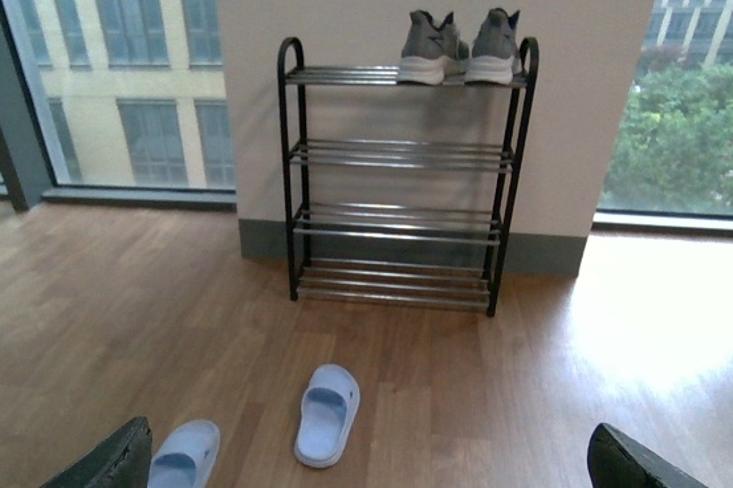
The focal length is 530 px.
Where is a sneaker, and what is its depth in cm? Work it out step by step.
Pixel: (496, 60)
Opposite edges: (473, 44), (517, 46)
Size in the image = √((517 - 473)² + (46 - 44)²) = 44 px
Physical size ≈ 7.7 cm
Depth = focal length × physical size / size in the image = 530 × 7.7 / 44 = 92.8 cm
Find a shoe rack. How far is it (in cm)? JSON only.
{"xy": [476, 232], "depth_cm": 129.3}
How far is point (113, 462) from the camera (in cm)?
8.4
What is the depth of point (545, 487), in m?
0.758
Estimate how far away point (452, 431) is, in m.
0.853
